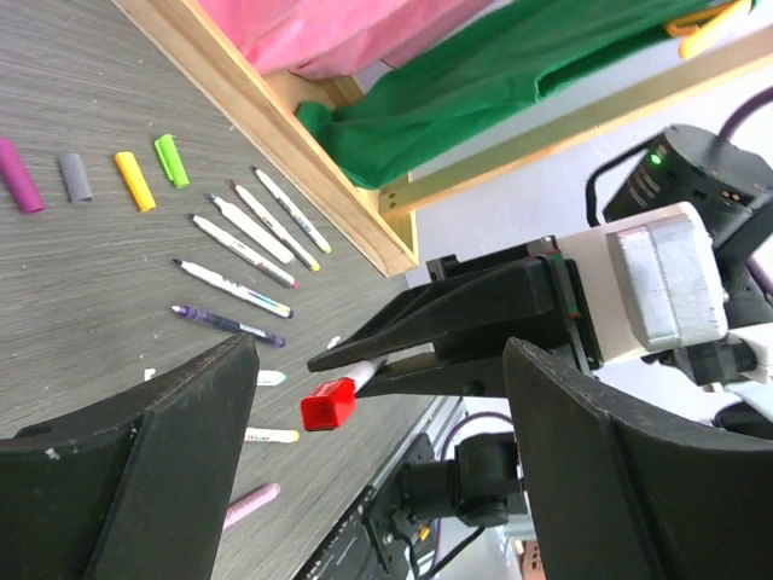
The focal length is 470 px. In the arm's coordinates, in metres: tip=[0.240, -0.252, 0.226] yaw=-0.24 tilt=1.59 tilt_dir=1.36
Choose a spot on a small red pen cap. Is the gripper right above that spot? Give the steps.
Small red pen cap: pixel (326, 410)
Going straight down, the gripper lands at: (7, 468)
Gap right in the picture ≈ 0.014 m
Gap up in the picture ≈ -0.008 m, after correcting for the viewing angle (in raw pixels, the point is above the landing spot)
Picture right, in the arm's axes = (cos(yaw), sin(yaw)) = (cos(-0.24), sin(-0.24)) = (0.971, -0.238)
Picture up, in the arm's axes = (-sin(yaw), cos(yaw)) = (0.238, 0.971)
Move = gap right · picture right + gap up · picture up = 0.014 · (0.971, -0.238) + (-0.008) · (0.238, 0.971) = (0.012, -0.011) m
Target = tip + move = (0.240, -0.252) + (0.012, -0.011) = (0.252, -0.263) m
Distance to move = √(0.012² + (-0.011)²) = 0.016 m
Lined up (within 0.02 m)? 0.016 < 0.02, so yes
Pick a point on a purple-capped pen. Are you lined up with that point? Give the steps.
Purple-capped pen: pixel (189, 313)
Going straight down, the gripper lands at: (7, 468)
Gap right in the picture ≈ 0.057 m
Gap up in the picture ≈ 0.131 m
Picture right, in the arm's axes = (cos(yaw), sin(yaw)) = (cos(-0.24), sin(-0.24)) = (0.971, -0.238)
Picture up, in the arm's axes = (-sin(yaw), cos(yaw)) = (0.238, 0.971)
Move = gap right · picture right + gap up · picture up = 0.057 · (0.971, -0.238) + 0.131 · (0.238, 0.971) = (0.087, 0.114) m
Target = tip + move = (0.240, -0.252) + (0.087, 0.114) = (0.327, -0.138) m
Distance to move = √(0.087² + 0.114²) = 0.143 m
Lined up (within 0.02 m)? 0.143 ≥ 0.02, so no
